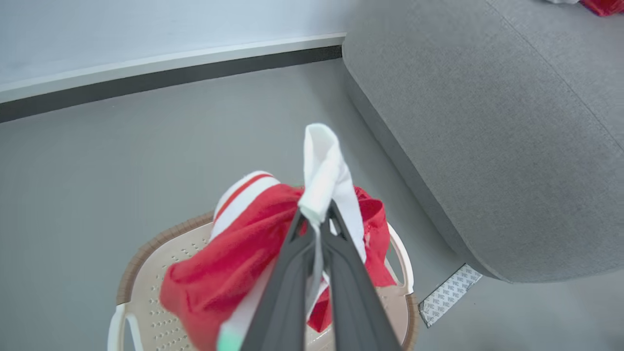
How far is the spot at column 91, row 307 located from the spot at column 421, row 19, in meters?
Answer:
~0.616m
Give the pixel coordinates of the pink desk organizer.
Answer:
not in this picture
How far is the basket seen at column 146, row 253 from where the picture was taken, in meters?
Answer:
~0.234m
